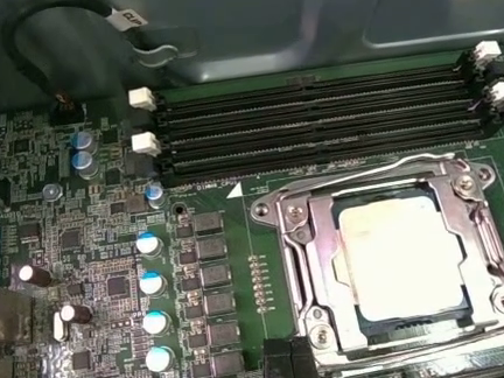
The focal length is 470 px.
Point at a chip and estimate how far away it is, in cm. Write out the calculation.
Position in the image: (223, 333)
Endpoints: (209, 335), (238, 332)
Span in the image = √((238 - 209)² + (335 - 332)²) = 29 px
True span ≈ 1.0 cm
Distance = focal length · true span / span in the image = 470 · 1.0 / 29 = 16.2 cm
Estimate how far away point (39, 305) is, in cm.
17.0
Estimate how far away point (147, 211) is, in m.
0.184
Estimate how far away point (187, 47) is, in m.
0.189
